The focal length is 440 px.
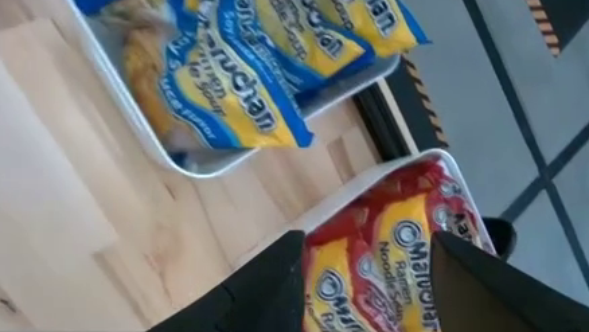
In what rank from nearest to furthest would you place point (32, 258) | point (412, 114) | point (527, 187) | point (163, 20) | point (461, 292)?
point (461, 292), point (163, 20), point (32, 258), point (412, 114), point (527, 187)

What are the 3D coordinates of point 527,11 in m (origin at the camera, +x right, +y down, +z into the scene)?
(1.131, -0.750, 2.020)

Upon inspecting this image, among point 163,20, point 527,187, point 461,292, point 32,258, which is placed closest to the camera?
point 461,292

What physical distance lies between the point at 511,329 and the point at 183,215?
299 mm

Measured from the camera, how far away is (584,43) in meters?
2.235

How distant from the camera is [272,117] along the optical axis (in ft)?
0.865

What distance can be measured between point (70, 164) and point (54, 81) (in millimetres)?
56

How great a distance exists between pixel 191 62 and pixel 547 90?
7.407 ft

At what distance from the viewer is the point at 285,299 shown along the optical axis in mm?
69

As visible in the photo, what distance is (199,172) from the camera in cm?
27.0

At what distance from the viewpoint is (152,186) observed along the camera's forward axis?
1.069 feet

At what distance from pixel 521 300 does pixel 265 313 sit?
0.038m

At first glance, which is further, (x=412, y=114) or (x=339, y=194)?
(x=412, y=114)

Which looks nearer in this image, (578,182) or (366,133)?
(366,133)

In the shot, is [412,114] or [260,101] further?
[412,114]

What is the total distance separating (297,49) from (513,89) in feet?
6.361

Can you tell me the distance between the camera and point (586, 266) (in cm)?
213.2

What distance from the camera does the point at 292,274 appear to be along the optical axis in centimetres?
7.8

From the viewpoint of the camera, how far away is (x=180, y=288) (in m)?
0.329

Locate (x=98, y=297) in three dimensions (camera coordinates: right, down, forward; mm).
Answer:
(-133, 90, 304)

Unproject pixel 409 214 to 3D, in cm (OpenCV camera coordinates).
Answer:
(8.5, 3.6, 31.2)

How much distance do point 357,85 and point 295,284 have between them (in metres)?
0.257

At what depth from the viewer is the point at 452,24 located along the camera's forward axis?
1775 mm
